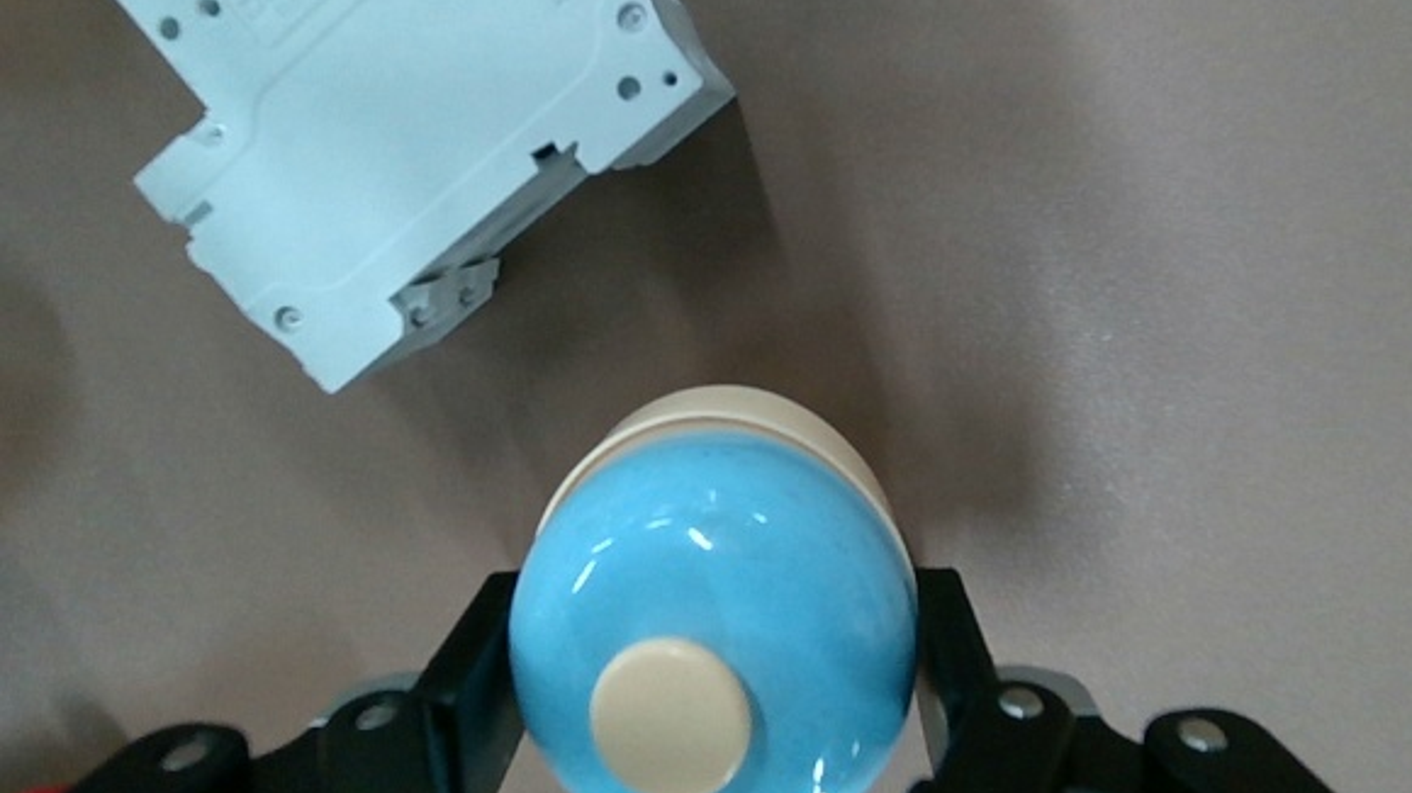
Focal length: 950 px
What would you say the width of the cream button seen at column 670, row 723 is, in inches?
0.8 in.
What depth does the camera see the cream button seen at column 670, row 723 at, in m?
0.112 m.
